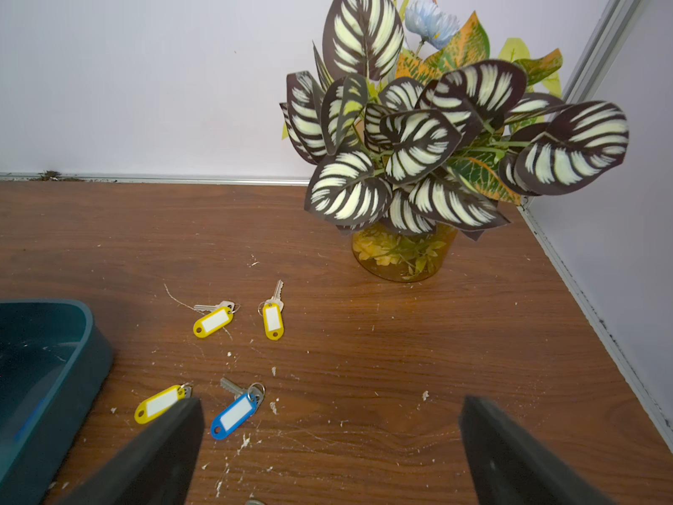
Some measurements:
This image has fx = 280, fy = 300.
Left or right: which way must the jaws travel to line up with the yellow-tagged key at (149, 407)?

left

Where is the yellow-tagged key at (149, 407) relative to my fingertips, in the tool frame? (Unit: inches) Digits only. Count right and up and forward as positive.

-7.4, -7.1, 5.4

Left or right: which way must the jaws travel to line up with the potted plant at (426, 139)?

right

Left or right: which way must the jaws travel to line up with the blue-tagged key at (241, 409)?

left

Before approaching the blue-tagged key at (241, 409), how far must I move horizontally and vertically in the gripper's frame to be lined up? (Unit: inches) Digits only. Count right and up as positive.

-3.6, -7.1

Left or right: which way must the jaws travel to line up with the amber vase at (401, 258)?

right

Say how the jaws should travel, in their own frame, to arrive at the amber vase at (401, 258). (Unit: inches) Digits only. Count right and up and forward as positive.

3.9, -3.4, 10.9

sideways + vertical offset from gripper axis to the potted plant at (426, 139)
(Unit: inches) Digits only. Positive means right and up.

2.4, 2.7

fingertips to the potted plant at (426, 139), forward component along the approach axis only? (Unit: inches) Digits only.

5.2

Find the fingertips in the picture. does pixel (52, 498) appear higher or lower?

lower

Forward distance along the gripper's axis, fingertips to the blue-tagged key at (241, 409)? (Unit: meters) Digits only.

0.135

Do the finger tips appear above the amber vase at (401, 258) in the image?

no

